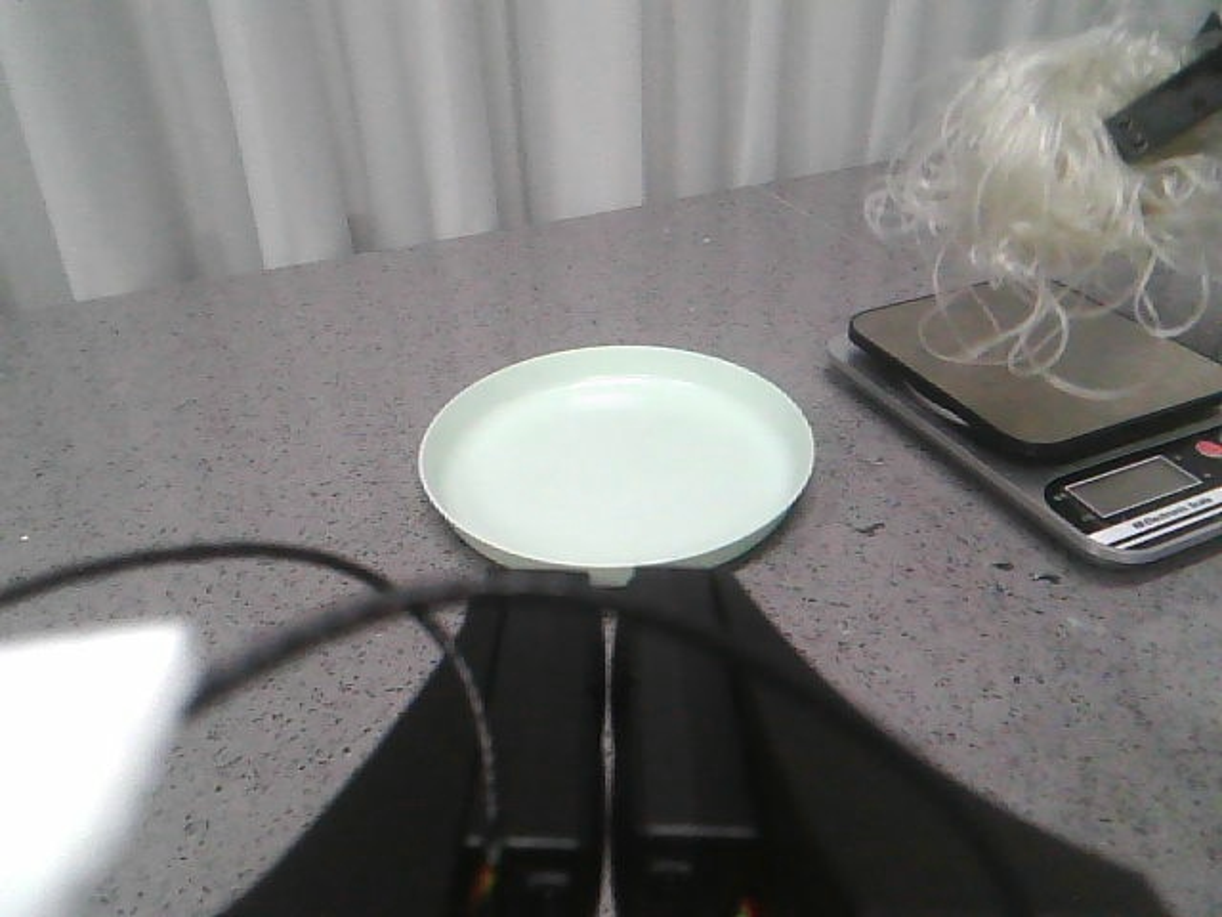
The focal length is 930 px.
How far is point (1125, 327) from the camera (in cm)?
47.8
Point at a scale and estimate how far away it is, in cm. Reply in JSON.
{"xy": [1114, 469], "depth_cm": 40.1}
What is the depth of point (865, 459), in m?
0.451
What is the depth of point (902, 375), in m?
0.456
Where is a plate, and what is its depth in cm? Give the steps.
Location: (604, 463)
Edge pixels: (429, 495), (809, 428)
Apparent size = √((809 - 429)² + (495 - 428)²) = 386 px
Physical size ≈ 17.8 cm
Distance = focal length · physical size / apparent size = 930 · 17.8 / 386 = 42.9 cm
